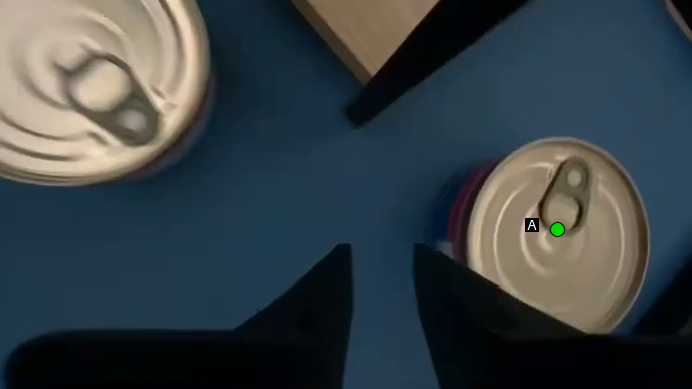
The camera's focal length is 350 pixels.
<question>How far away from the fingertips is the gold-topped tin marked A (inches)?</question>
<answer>about 3.2in</answer>
